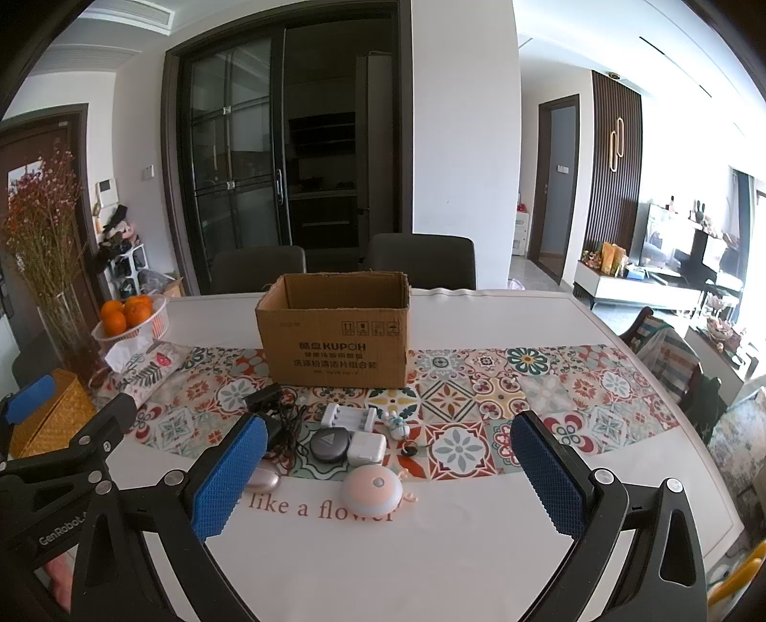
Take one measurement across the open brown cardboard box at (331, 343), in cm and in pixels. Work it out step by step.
Physical size ≈ 20.7 cm
Edge pixels: (330, 387), (333, 272)
Size in pixels = √((333 - 330)² + (387 - 272)²) = 115 px
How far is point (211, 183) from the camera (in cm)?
148.0
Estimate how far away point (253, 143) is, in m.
1.375
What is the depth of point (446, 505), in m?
0.309
